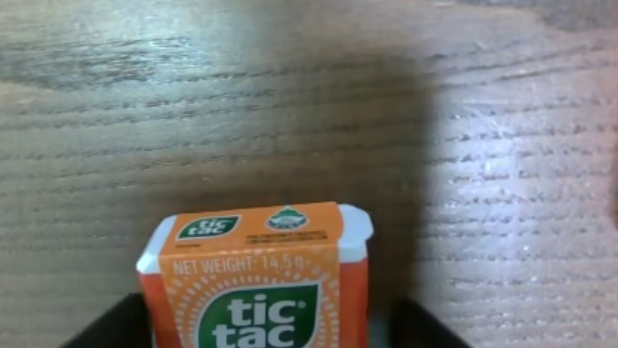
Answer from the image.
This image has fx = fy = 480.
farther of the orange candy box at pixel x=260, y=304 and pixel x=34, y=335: Pixel x=34, y=335
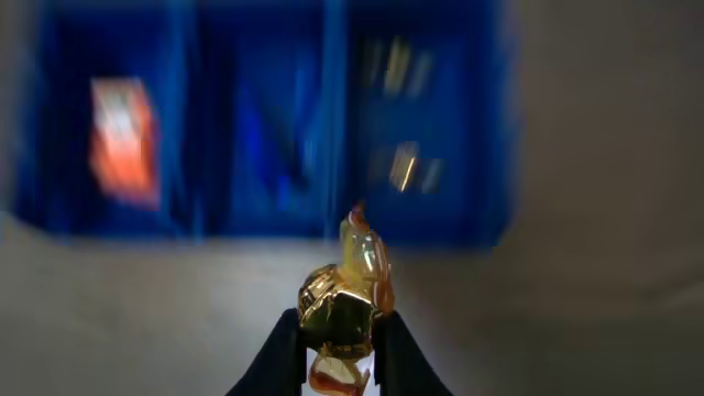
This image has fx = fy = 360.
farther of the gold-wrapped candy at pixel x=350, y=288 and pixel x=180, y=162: Pixel x=180, y=162
